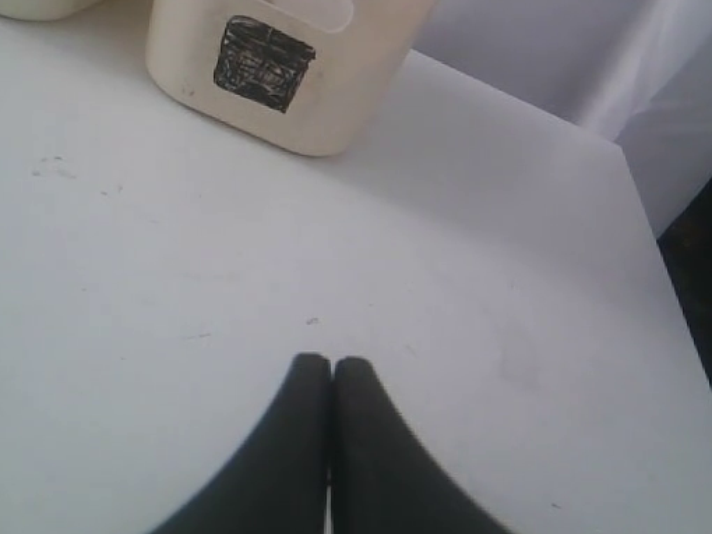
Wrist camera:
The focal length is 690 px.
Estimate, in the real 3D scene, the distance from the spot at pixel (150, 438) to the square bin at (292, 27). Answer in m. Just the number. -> 0.240
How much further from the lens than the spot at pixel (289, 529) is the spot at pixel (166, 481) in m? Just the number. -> 0.191
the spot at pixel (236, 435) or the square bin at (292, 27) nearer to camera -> spot at pixel (236, 435)
